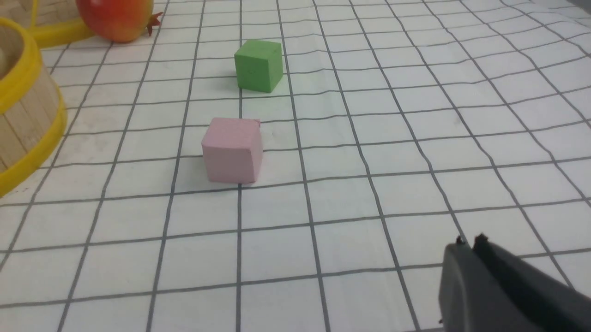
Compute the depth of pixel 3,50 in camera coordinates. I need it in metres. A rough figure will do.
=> 0.38 metres
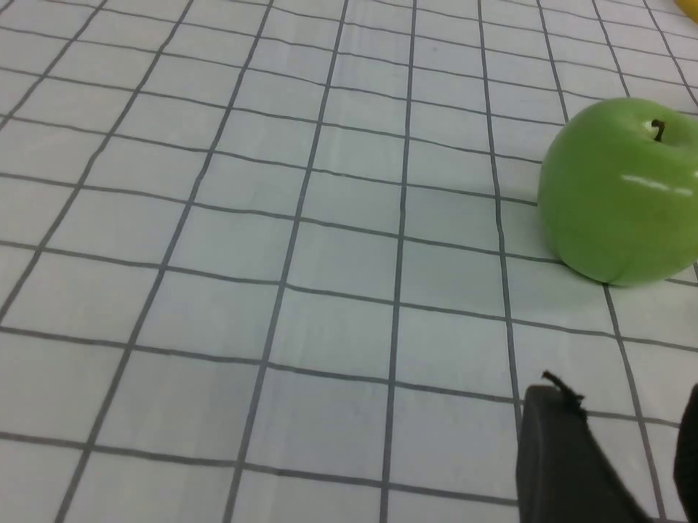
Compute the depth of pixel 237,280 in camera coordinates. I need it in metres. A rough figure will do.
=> 0.27 metres
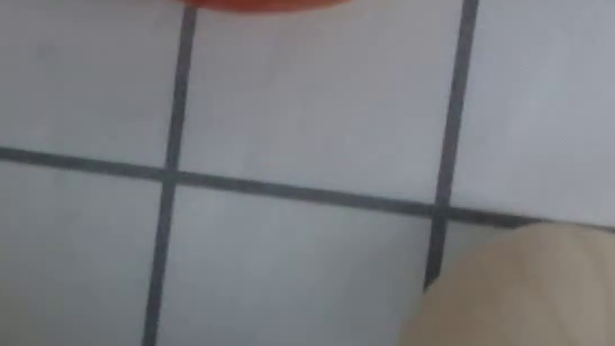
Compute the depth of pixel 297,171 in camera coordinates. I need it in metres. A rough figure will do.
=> 0.18 metres
